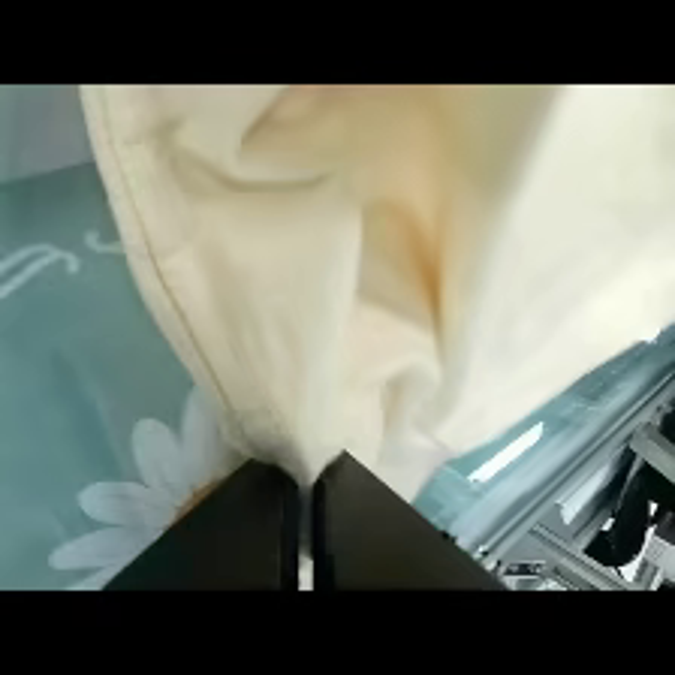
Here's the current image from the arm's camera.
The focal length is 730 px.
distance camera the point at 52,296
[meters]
Looks like 0.17m.
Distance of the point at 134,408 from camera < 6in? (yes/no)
no
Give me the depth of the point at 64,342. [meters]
Close to 0.18m.
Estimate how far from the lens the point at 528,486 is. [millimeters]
Close to 507mm.
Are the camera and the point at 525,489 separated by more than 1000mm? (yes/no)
no
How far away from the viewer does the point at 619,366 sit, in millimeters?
It's 538mm away.
